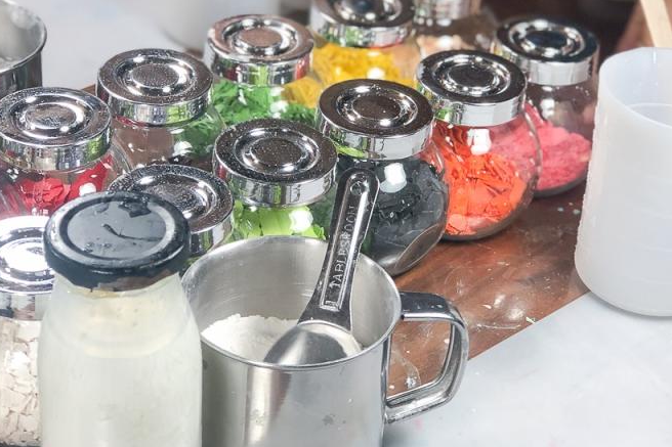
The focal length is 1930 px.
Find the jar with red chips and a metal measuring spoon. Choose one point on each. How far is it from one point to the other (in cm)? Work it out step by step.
Jar with red chips: pixel (480, 139), depth ≈ 80.0 cm
Metal measuring spoon: pixel (333, 282), depth ≈ 68.5 cm
Gap across the image ≈ 7.8 cm
Depth gap = 80.0 - 68.5 = 11.5 cm
Total distance = √(gap across the image² + depth gap²) = √(7.8² + 11.5²) = 13.9 cm
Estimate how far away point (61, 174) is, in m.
0.728
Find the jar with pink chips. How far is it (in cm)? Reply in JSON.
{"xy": [555, 92], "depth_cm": 85.1}
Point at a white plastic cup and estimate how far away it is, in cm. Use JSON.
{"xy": [666, 177], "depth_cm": 74.9}
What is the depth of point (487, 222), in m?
0.816
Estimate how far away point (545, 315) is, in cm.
78.5
